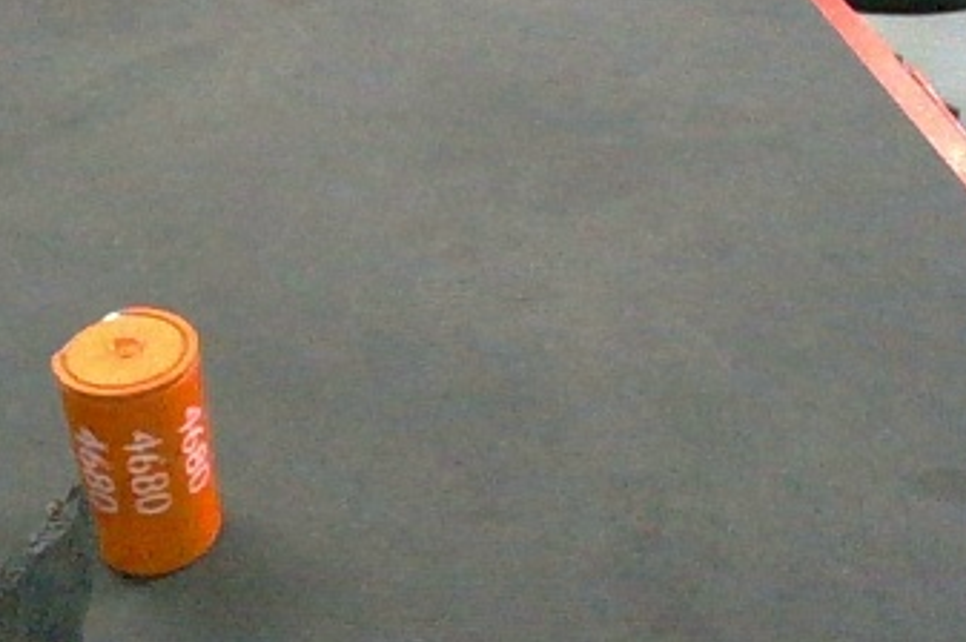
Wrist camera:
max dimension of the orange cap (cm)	8.9
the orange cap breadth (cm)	4.4
